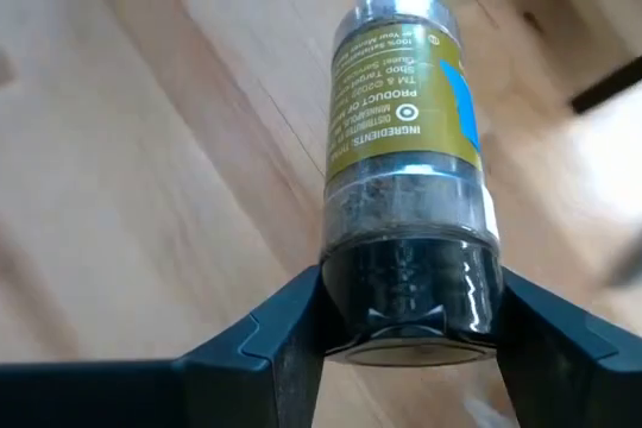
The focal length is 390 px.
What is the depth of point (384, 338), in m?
0.074
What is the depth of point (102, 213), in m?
0.153
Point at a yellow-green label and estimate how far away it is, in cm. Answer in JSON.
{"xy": [402, 101], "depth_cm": 9.8}
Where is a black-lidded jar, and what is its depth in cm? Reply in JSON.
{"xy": [409, 253], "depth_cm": 7.9}
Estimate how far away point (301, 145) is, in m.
0.180
